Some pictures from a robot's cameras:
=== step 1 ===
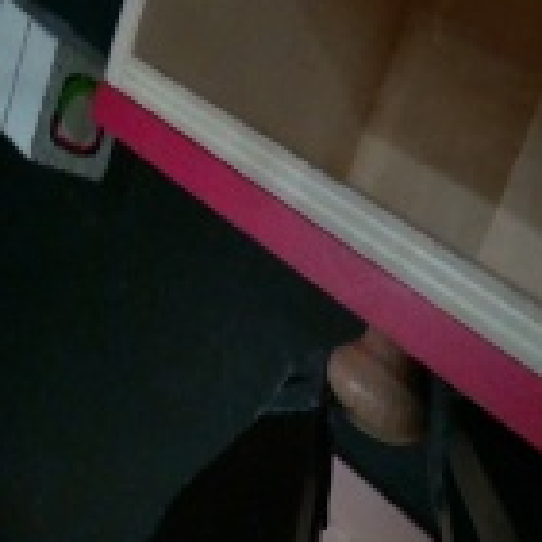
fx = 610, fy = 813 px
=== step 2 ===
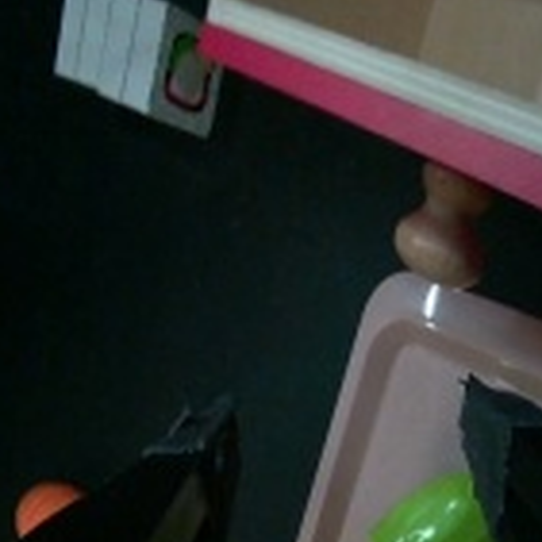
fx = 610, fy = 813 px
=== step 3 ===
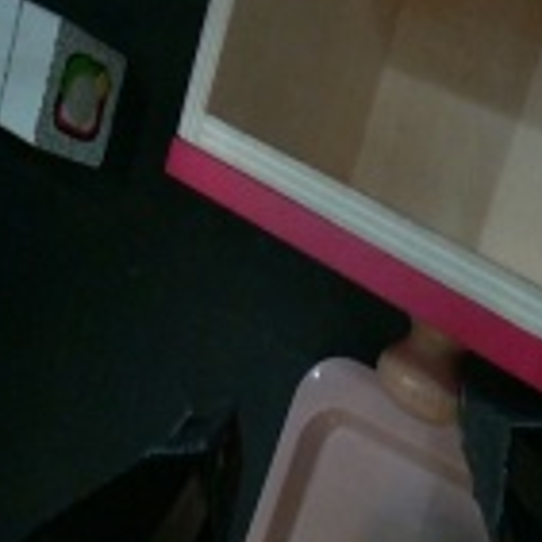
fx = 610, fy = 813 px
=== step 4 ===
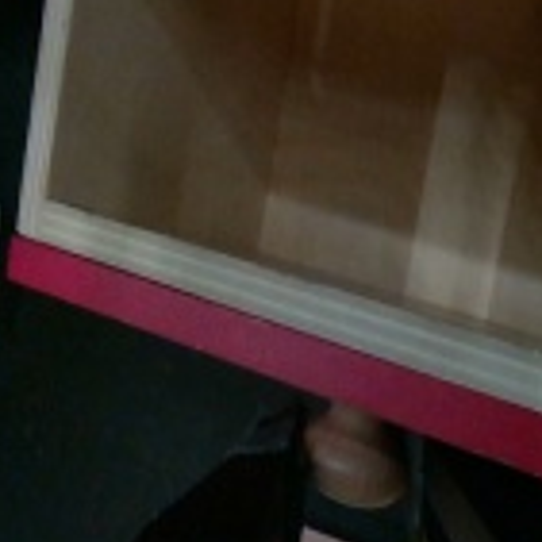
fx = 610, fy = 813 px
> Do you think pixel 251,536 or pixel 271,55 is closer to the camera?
It looks like pixel 251,536 is nearer.
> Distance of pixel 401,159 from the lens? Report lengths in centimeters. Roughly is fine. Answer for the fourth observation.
Approximately 17 cm.
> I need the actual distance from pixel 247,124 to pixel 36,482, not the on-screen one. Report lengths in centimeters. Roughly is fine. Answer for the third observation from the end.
My estimate is 24 cm.
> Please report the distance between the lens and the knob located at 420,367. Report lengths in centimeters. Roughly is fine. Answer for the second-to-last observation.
About 14 cm from the camera.
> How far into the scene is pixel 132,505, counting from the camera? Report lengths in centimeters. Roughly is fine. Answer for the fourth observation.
Maybe 21 cm.
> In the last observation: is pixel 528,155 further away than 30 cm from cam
No.
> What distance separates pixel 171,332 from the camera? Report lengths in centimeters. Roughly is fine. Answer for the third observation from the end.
I'd estimate 31 cm.
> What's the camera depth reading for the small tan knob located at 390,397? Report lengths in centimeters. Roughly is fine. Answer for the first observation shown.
The depth is 11 cm.
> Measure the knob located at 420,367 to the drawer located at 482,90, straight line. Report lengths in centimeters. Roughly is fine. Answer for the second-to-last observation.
Estimated: 8 cm.
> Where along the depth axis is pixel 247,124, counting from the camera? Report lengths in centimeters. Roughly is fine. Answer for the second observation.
I'd estimate 28 cm.
